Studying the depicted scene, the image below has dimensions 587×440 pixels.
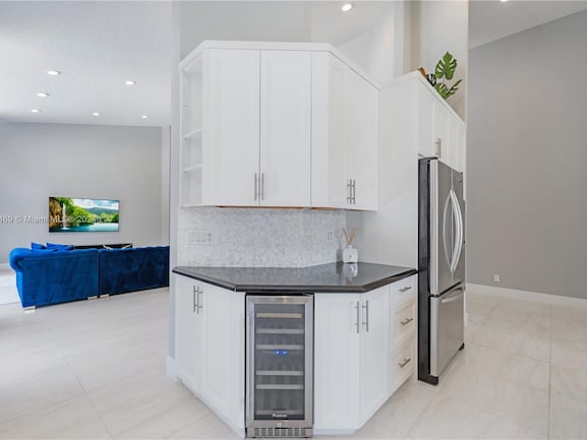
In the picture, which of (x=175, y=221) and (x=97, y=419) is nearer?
(x=97, y=419)

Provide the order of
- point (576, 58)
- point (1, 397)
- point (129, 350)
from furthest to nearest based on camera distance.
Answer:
point (576, 58) > point (129, 350) > point (1, 397)

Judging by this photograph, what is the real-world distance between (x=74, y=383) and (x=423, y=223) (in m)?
2.89

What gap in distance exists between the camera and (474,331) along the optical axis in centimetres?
364

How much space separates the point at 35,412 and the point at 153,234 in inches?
268

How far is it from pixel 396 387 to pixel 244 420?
105 cm

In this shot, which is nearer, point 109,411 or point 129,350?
point 109,411

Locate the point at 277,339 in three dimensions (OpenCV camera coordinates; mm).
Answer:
(-92, 673, 1872)

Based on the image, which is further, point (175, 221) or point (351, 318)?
point (175, 221)

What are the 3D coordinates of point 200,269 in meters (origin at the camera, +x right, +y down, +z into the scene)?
(-0.66, 0.35, 2.36)

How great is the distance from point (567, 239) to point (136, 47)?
624 centimetres

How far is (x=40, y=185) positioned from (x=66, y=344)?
617 centimetres

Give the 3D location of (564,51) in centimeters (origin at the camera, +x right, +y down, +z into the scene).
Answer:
(369, -230, 457)

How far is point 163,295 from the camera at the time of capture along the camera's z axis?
5322 millimetres

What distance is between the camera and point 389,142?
269 centimetres

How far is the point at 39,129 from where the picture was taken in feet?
25.6

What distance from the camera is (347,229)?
300cm

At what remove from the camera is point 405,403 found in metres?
2.26

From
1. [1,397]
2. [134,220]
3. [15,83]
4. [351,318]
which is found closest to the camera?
[351,318]

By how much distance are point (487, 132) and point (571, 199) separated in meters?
1.48

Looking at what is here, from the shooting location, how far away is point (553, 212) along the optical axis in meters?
4.65

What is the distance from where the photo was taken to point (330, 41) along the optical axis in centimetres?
416

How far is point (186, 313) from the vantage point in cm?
233
